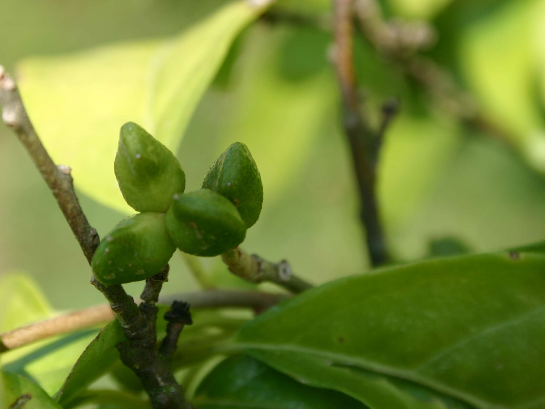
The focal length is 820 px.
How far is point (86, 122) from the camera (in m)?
0.178
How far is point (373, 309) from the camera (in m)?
0.136
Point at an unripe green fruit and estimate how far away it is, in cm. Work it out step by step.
Position in the image: (146, 170)
Endpoints: (125, 123), (164, 212)
Apparent size = √((164 - 125)² + (212 - 123)²) = 97 px
Physical size ≈ 1.3 cm
Depth = focal length · physical size / apparent size = 820 · 1.3 / 97 = 11.0 cm
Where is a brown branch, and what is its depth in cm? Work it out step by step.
Position in the image: (107, 315)
Endpoints: (0, 335), (286, 296)
Apparent size = √((286 - 0)² + (335 - 296)²) = 289 px
Physical size ≈ 4.8 cm
Depth = focal length · physical size / apparent size = 820 · 4.8 / 289 = 13.6 cm
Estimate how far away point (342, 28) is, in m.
0.185
